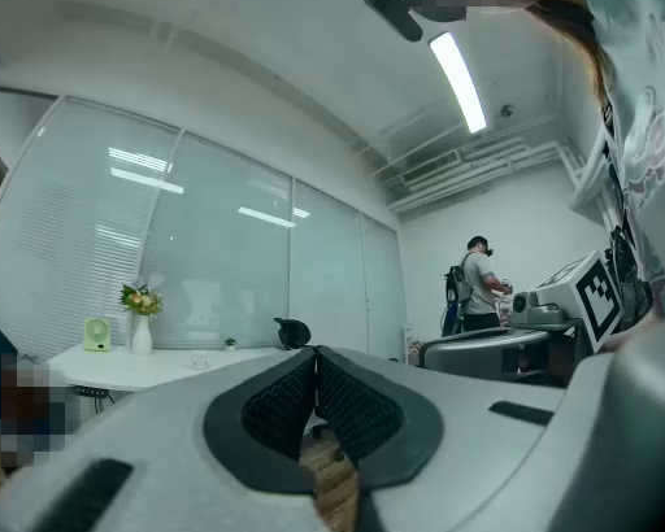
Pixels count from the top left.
How far back from the lens is point (377, 123) (cm)? Tell me briefly.
Somewhere near 226 cm.
In terms of depth, which comes first from the camera: point (370, 187) or point (198, 206)? Answer in a sentence.
Point (198, 206) is closer.
Work out how much farther point (343, 205) lies from the camera than point (174, 99) does. Measure in cm. Tell me briefly.
Just about 137 cm.
